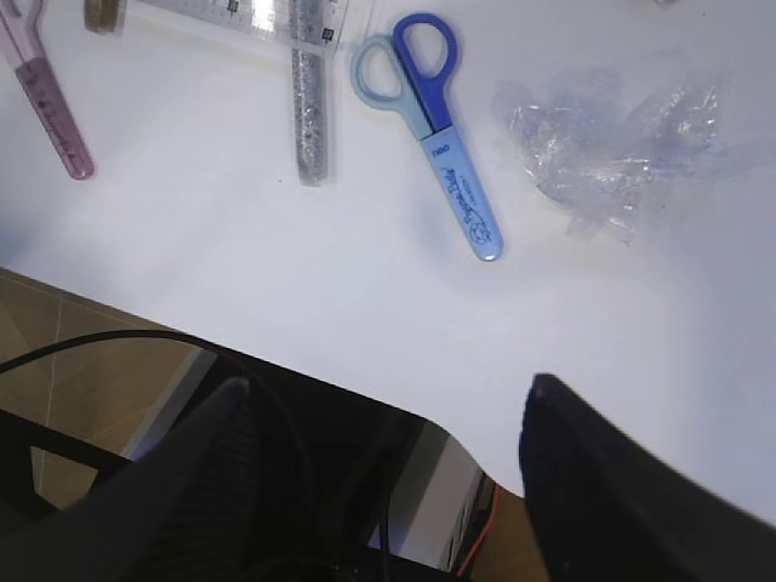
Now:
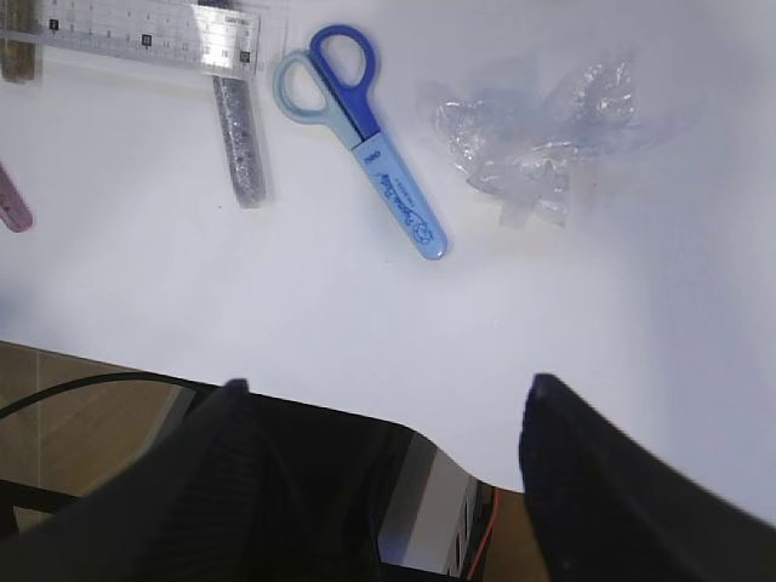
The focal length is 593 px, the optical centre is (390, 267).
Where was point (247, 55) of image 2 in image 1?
[331, 33]
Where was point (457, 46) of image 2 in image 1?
[544, 49]
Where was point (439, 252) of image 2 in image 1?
[493, 255]
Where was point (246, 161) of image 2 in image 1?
[314, 139]
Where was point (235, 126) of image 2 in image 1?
[308, 103]
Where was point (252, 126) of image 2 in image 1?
[324, 105]
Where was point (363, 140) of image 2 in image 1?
[433, 132]
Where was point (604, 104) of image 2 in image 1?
[686, 127]
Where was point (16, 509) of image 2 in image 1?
[32, 449]
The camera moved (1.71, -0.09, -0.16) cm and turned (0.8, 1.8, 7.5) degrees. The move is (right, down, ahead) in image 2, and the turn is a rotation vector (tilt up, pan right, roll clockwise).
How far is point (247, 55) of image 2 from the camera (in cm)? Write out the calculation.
Same point in image 1: (331, 33)
Lens distortion: small
With the camera's turn undone = (331, 33) rotated by (-0.8, -1.8, -7.5) degrees = (283, 52)
Disparity in x = 283 - 247 = 36 px
Pixels from centre = 283 - 390 = -107 px
Depth = (focal length * move right - pixels from centre * move ahead) / disparity = (593 * 1.71 - (-107) * (-0.16)) / 36 = (1014.03 - 17.12) / 36 = 996.91 / 36 = 27.7 cm
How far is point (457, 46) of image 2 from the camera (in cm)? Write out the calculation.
Same point in image 1: (544, 49)
Lens distortion: small
With the camera's turn undone = (544, 49) rotated by (-0.8, -1.8, -7.5) degrees = (495, 43)
Disparity in x = 495 - 457 = 38 px
Pixels from centre = 495 - 390 = 105 px
Depth = (focal length * move right - pixels from centre * move ahead) / disparity = (593 * 1.71 - 105 * (-0.16)) / 38 = (1014.03 - (-16.8)) / 38 = 1030.83 / 38 = 27.1 cm
